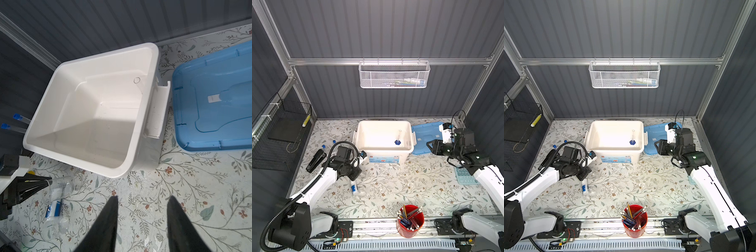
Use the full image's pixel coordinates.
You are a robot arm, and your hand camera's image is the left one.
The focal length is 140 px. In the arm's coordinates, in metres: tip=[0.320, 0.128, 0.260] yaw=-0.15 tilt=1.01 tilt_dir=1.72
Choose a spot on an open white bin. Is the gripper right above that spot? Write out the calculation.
Open white bin: at (58, 97)
Where the gripper would land: (192, 200)
Offset right in the image ≈ -0.316 m
Offset up in the image ≈ 0.252 m
Image right, in the arm's axes = (cos(yaw), sin(yaw)) = (cos(-0.15), sin(-0.15)) = (0.989, -0.149)
Image up, in the arm's axes = (-sin(yaw), cos(yaw)) = (0.149, 0.989)
Move = offset right × image right + offset up × image up = -0.316 × (0.989, -0.149) + 0.252 × (0.149, 0.989) = (-0.275, 0.296) m
Target = tip + move = (0.320, 0.128) + (-0.275, 0.296) = (0.045, 0.424) m
Length of the move = √((-0.275)² + 0.296²) = 0.404 m
Lined up (within 0.02 m)? 0.404 ≥ 0.02, so no
